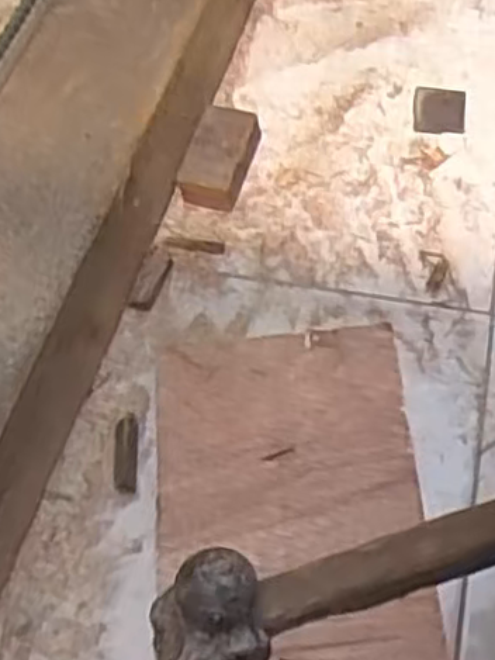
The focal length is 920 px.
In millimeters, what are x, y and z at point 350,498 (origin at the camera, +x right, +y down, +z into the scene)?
(64, 103, 566)

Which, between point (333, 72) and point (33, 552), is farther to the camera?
point (333, 72)

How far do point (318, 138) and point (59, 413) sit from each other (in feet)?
0.967

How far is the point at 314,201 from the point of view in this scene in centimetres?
69.4

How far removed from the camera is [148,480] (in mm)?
604

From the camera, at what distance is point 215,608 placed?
0.980 feet

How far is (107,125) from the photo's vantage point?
2.100 ft

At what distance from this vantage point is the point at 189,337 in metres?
0.648

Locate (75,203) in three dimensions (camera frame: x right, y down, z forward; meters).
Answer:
(-0.113, -0.084, 0.614)

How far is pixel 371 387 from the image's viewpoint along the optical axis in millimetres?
599

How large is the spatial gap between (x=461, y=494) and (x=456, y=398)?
6.5 cm

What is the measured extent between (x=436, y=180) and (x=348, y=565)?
0.416 metres

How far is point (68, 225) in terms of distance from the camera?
60.5 centimetres

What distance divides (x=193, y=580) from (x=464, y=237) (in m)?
0.429

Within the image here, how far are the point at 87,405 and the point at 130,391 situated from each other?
0.029 meters

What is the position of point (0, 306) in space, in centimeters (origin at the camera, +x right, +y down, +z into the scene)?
(-15.0, -1.5, 58.1)

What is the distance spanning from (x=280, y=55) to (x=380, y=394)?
0.333m

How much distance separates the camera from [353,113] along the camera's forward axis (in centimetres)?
73.0

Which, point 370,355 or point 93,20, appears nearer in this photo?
point 370,355

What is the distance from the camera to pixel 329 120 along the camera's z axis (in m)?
0.728
